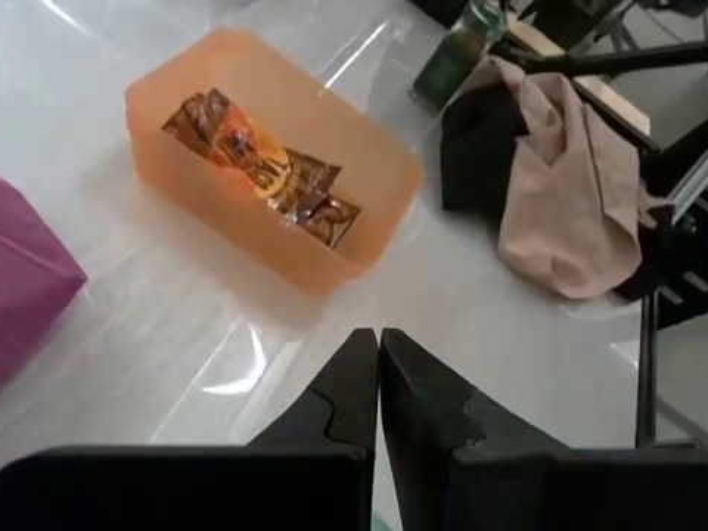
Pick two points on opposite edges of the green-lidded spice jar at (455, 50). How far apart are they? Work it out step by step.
Physical size ≈ 4.0 cm
Endpoints: (442, 40), (475, 65)
Apparent size = sqrt((475 - 442)^2 + (65 - 40)^2) = 41 px
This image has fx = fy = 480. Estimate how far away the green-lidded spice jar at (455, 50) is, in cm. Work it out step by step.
Depth = focal length * physical size / apparent size = 480 * 4.0 / 41 = 46.8 cm
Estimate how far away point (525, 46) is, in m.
0.65
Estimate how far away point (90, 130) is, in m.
0.34
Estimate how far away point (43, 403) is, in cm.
25.2
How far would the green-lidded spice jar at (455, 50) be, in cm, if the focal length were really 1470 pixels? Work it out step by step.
Depth = focal length * physical size / apparent size = 1470 * 4.0 / 41 = 143.4 cm
